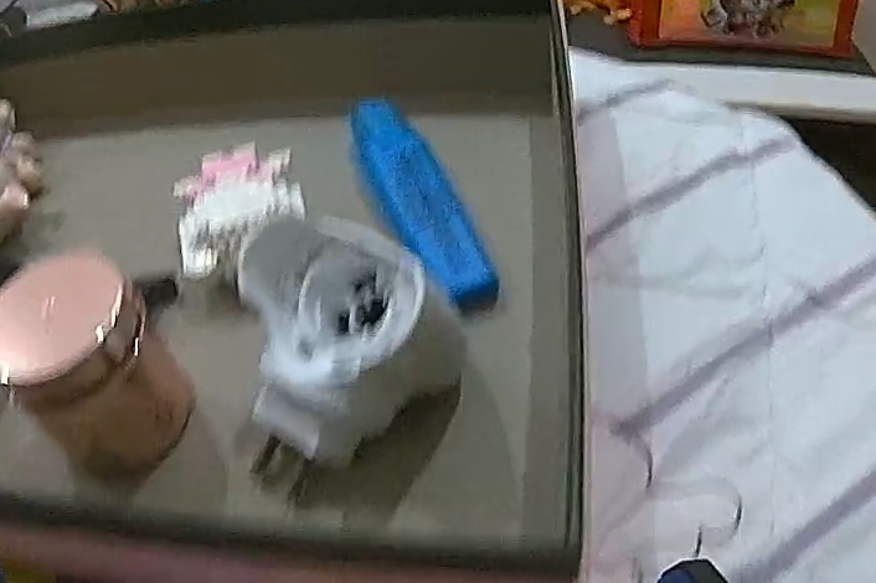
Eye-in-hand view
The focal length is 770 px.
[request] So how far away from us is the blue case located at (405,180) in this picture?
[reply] Around 26.4 cm.
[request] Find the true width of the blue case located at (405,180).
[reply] Probably around 2.7 cm.
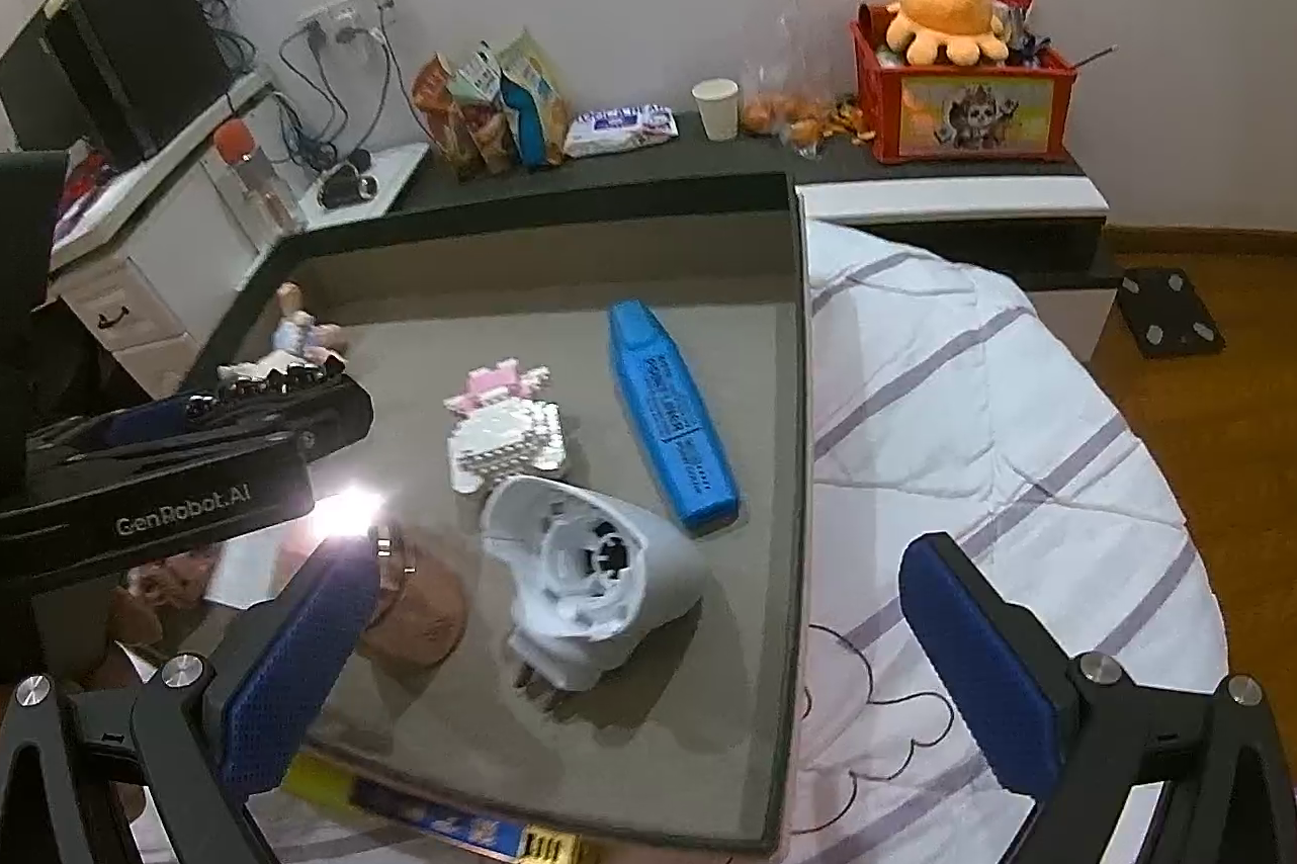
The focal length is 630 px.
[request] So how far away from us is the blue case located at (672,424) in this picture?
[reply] Around 22.3 cm.
